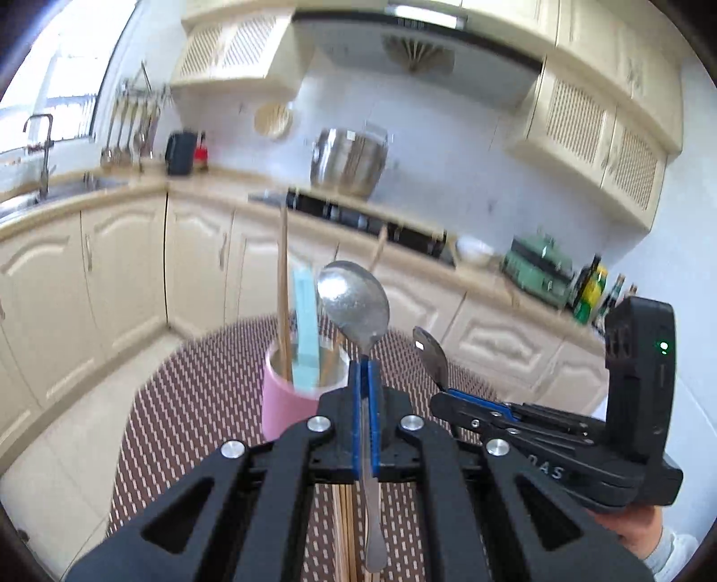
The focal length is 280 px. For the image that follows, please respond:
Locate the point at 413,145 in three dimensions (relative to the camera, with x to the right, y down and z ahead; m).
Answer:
(0.252, -0.741, 1.161)

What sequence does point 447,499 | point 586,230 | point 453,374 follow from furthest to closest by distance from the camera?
point 586,230
point 453,374
point 447,499

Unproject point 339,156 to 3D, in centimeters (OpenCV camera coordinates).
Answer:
(-8.0, -53.1, 92.4)

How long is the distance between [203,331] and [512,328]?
1.324 m

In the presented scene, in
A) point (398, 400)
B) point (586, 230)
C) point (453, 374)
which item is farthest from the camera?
point (586, 230)

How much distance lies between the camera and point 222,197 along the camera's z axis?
88.6 centimetres

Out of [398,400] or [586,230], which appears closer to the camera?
[398,400]

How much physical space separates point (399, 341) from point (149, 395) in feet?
1.469

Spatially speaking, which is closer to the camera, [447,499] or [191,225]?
[447,499]

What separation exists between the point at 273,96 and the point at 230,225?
927mm

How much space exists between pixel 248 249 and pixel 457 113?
3.693 ft

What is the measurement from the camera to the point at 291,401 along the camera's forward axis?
23.9 cm

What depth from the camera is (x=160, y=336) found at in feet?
3.896

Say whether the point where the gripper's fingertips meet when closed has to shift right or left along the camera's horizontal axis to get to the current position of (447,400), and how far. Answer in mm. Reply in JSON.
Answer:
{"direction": "right", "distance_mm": 53}

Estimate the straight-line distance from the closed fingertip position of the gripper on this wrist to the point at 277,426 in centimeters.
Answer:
18.3

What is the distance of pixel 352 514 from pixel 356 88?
61.97 inches

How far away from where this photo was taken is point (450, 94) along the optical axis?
1.009 m

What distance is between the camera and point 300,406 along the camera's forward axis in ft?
0.781

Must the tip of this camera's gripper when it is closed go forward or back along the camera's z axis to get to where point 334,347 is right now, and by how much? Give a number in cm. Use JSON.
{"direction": "forward", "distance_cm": 16.4}

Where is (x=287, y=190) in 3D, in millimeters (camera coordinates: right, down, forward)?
(-345, -512, 1200)

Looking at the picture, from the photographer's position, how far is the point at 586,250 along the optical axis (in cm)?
107.0

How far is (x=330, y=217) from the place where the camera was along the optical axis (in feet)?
3.081

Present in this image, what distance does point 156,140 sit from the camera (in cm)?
116.5

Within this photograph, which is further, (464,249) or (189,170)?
(189,170)

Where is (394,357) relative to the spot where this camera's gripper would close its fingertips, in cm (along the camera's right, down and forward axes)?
(6.1, 7.0, 36.0)

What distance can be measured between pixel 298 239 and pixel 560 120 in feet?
3.643

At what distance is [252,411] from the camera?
0.987 feet
